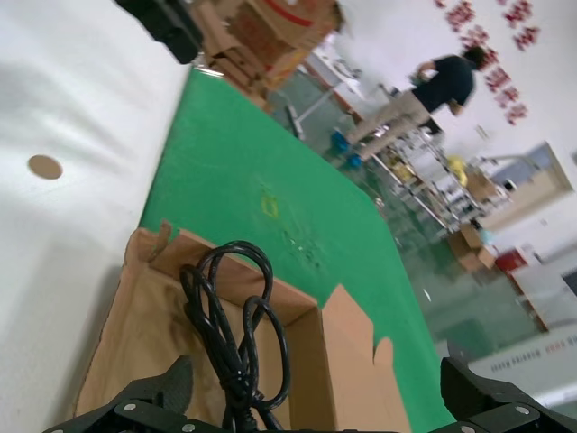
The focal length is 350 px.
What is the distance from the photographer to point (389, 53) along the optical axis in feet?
15.448

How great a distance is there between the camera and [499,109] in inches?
195.39

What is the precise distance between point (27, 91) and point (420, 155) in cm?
487.1

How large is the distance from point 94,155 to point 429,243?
4.545 meters

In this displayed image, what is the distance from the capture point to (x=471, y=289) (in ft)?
14.685

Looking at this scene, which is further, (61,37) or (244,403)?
(61,37)

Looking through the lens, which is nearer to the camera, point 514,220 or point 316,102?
point 316,102

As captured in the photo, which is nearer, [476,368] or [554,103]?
[476,368]

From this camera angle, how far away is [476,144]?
206.04 inches

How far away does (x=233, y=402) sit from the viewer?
0.859 ft

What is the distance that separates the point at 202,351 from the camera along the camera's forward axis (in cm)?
30.6

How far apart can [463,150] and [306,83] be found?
2.566 m

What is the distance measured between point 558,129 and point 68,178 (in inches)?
249.10

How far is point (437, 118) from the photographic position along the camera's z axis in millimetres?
5110

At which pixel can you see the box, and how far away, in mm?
(118,353), 252 mm

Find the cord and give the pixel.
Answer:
(233, 316)

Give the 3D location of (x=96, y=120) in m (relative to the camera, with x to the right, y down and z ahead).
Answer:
(-0.213, -0.108, 0.383)

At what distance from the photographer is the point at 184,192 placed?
415 millimetres

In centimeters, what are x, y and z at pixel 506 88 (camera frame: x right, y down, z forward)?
(297.8, -179.2, 482.5)
